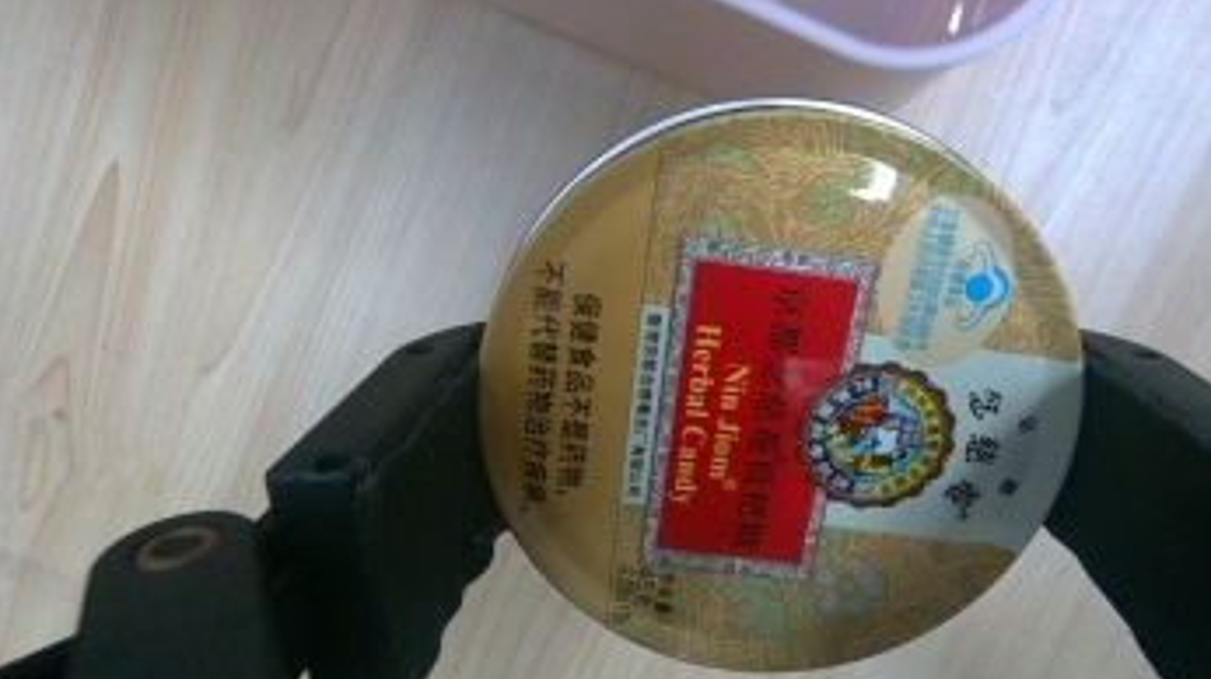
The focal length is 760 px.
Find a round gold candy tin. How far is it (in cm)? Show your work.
Pixel: (778, 393)
Edges: (481, 386), (1079, 386)
Apparent size = 1079 - 481 = 598 px
True size ≈ 6.9 cm
Depth = focal length · true size / apparent size = 760 · 6.9 / 598 = 8.8 cm
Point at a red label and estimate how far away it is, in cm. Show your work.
Pixel: (768, 320)
Edges: (735, 556), (775, 272)
Apparent size = √((775 - 735)² + (556 - 272)²) = 287 px
True size ≈ 3.4 cm
Depth = focal length · true size / apparent size = 760 · 3.4 / 287 = 9.0 cm
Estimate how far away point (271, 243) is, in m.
0.259
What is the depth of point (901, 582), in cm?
9.2
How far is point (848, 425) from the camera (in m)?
0.086
